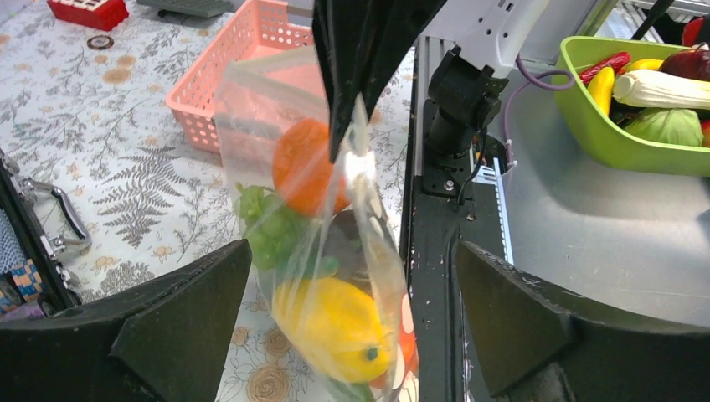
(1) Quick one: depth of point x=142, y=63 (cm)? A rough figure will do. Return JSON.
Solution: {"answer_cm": 59}
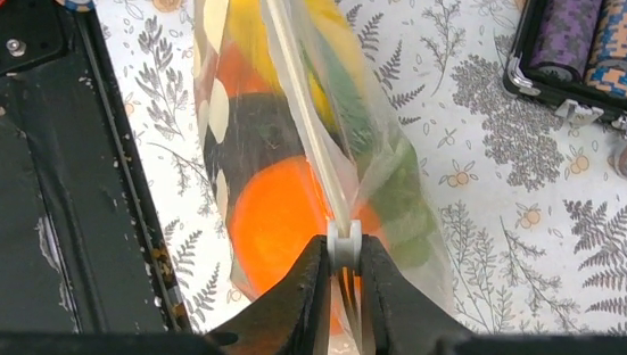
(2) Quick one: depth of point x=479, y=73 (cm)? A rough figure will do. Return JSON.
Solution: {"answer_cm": 39}
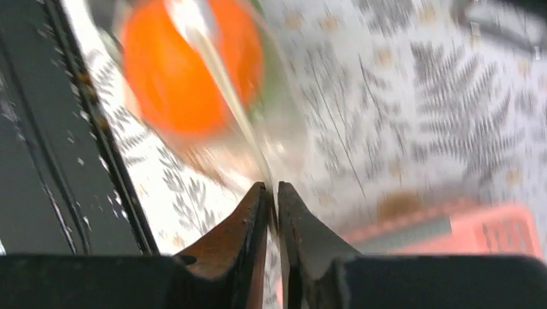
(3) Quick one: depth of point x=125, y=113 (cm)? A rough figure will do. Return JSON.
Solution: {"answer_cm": 35}
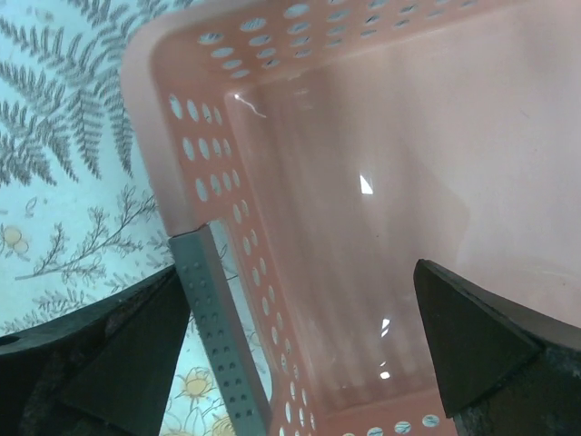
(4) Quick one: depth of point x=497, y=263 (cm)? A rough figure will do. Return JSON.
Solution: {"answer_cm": 21}
